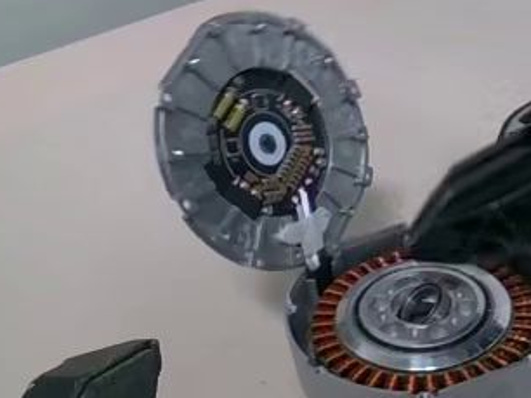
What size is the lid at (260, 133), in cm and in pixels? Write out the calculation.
Actual span ≈ 7.6 cm
Opposite edges: (249, 13), (273, 268)
Span in the image = √((273 − 249)² + (268 − 13)²) = 256 px
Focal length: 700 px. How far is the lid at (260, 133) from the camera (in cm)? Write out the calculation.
Depth = focal length × actual span ÷ span in the image = 700 × 7.6 ÷ 256 = 20.8 cm
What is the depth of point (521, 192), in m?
0.183
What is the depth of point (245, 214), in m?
0.208
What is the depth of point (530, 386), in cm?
18.5
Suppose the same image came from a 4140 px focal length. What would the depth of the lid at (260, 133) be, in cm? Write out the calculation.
Depth = focal length × actual span ÷ span in the image = 4140 × 7.6 ÷ 256 = 122.9 cm
